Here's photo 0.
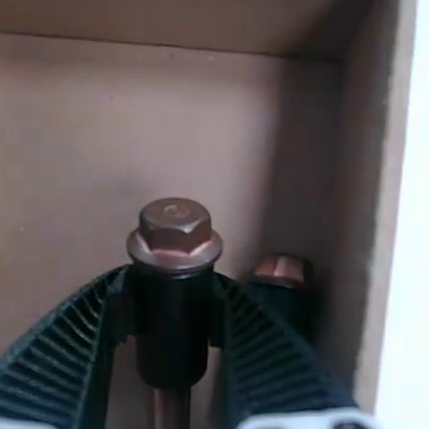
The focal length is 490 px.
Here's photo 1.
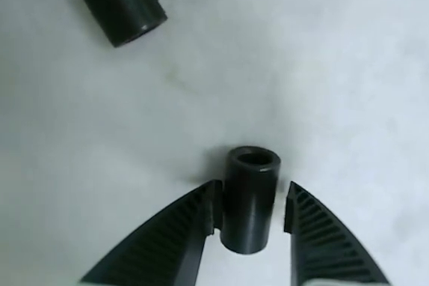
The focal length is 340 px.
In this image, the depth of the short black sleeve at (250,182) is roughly 124 mm.
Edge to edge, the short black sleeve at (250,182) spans 20 mm.
